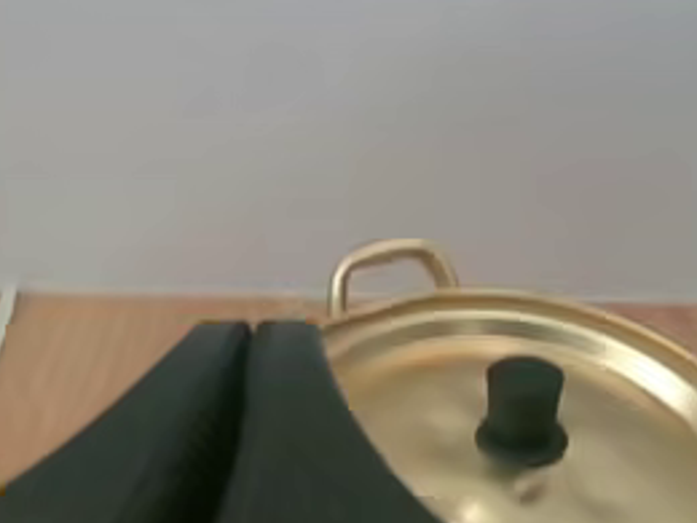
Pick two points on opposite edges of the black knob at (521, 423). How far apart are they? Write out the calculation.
True size ≈ 3.1 cm
Opposite edges: (521, 358), (521, 465)
Apparent size = 465 − 358 = 107 px
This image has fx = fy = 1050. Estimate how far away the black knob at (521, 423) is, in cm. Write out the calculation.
Distance = focal length × true size ÷ apparent size = 1050 × 3.1 ÷ 107 = 30.4 cm
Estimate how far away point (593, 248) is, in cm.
52.9
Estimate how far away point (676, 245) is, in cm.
53.0
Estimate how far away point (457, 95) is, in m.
0.49
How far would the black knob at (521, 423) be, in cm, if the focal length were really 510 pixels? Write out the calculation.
Distance = focal length × true size ÷ apparent size = 510 × 3.1 ÷ 107 = 14.8 cm
